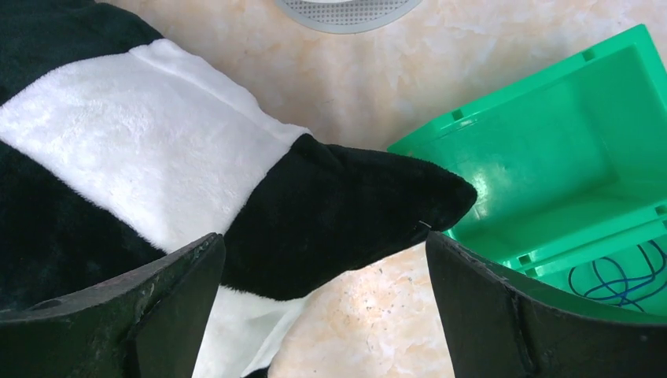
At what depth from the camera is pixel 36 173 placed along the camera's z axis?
18.3cm

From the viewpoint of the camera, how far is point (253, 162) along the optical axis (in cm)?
19.9

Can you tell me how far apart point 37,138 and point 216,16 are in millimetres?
231

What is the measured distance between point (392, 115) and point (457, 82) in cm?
6.6

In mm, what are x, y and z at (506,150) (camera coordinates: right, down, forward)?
(157, -37, 306)

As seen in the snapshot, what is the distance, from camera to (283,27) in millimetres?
340

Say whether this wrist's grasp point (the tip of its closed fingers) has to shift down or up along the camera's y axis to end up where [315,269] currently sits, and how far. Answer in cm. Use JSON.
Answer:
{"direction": "down", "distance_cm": 2.7}

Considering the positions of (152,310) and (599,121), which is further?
(599,121)

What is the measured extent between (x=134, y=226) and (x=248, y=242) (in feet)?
0.20

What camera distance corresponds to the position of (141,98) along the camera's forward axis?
208 millimetres

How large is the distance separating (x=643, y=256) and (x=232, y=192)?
342 millimetres

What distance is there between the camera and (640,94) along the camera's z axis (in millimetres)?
226

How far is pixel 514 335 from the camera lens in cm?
7.9

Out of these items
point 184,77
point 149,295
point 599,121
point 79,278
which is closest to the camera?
point 149,295

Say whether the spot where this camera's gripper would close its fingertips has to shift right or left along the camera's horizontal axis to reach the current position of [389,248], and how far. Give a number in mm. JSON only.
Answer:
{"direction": "right", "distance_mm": 41}

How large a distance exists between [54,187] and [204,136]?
0.273ft

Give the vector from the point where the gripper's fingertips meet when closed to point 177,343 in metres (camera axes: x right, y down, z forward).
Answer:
(-0.044, 0.026, -0.046)

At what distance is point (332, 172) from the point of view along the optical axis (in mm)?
213

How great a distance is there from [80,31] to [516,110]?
350 mm

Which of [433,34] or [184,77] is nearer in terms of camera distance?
[184,77]

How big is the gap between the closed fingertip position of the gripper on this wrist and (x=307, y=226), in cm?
4.8

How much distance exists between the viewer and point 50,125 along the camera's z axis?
0.19 m

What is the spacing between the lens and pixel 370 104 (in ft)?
1.08

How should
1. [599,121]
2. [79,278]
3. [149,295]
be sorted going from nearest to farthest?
[149,295]
[79,278]
[599,121]

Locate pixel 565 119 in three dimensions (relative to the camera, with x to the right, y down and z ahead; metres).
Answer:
(0.203, -0.063, 0.295)

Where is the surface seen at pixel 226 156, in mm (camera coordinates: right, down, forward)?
(-62, -20, 197)

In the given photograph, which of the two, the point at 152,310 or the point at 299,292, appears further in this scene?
the point at 299,292
